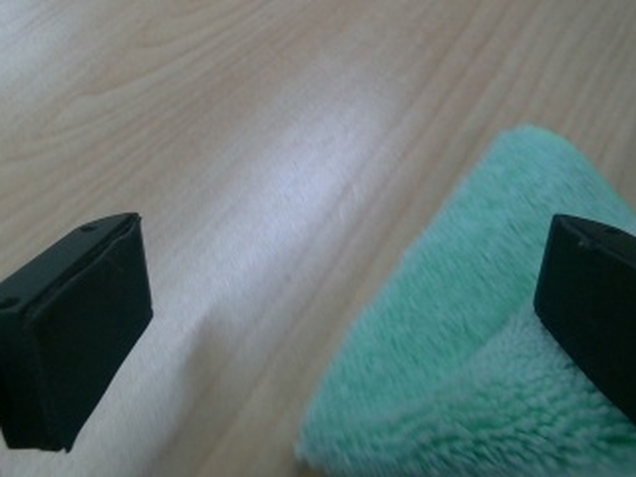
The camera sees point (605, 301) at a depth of 7.3 cm.
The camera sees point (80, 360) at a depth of 7.1 cm.
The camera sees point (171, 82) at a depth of 16.6 cm.
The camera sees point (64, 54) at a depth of 16.6 cm.
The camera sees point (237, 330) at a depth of 13.7 cm.
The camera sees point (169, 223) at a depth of 14.7 cm.
